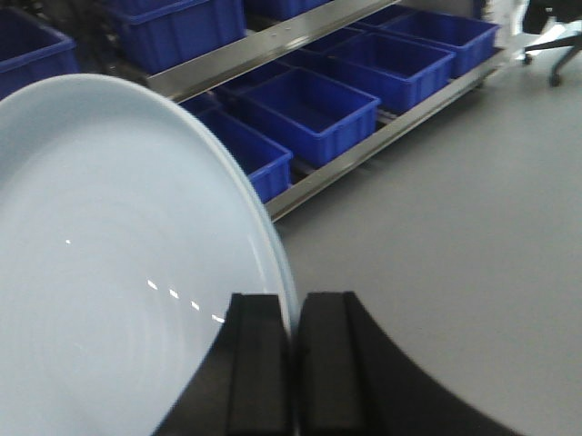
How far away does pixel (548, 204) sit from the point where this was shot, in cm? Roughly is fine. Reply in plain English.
Pixel (548, 204) appears at a camera distance of 167 centimeters.
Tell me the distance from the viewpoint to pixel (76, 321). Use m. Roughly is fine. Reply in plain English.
The camera sees pixel (76, 321) at a depth of 0.20 meters.
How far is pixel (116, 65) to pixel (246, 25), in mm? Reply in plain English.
Going straight from pixel (116, 65) to pixel (246, 25) covers 431 millimeters.
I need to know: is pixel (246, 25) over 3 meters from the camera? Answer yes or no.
no
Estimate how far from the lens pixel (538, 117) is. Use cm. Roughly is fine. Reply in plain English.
Pixel (538, 117) is at a depth of 220 centimeters.
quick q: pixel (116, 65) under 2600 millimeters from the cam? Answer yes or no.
yes
